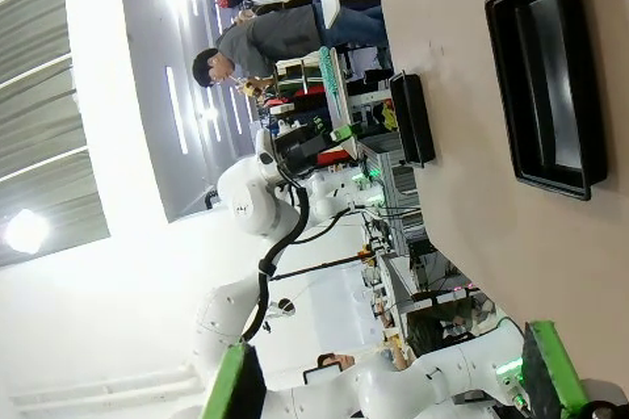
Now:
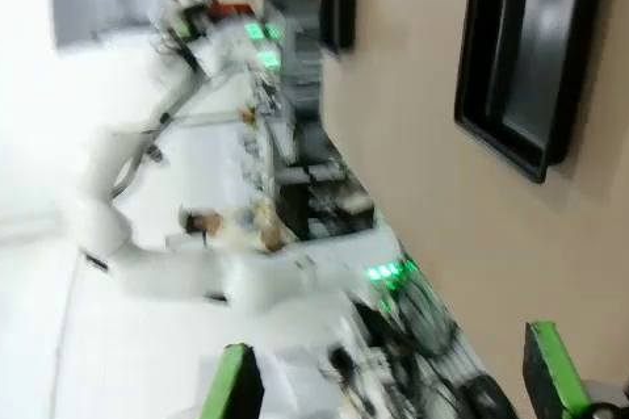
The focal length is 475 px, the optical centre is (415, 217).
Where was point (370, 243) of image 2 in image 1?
[495, 341]
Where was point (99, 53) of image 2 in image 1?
[208, 214]
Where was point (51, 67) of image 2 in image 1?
[165, 236]
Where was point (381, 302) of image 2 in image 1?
[515, 397]
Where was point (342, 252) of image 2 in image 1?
[468, 355]
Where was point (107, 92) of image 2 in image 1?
[225, 253]
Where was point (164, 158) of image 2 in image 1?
[296, 309]
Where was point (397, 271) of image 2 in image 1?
[521, 359]
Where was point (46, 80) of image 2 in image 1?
[164, 247]
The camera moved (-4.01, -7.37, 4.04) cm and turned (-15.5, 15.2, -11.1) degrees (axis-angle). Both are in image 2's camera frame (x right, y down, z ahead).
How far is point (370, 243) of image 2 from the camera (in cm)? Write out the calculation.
Match in image 1: (495, 341)
Lens distortion: small
With the camera's turn undone = (495, 341) rotated by (15.5, -15.2, 11.1) degrees = (355, 210)
Shift in y = 210 - 243 = -33 px
Pixels from centre = 210 - 217 = -7 px
Depth = (focal length * move down - pixels from centre * move ahead) / shift = (475 * (-7.37) - (-7) * 4.04) / (-33) = (-3500.75 - (-28.28)) / (-33) = -3472.47 / (-33) = 105.2 cm
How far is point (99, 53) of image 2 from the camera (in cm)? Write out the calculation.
Match in image 1: (208, 214)
Lens distortion: too large to triangulate
Estimated depth: about 328.0 cm
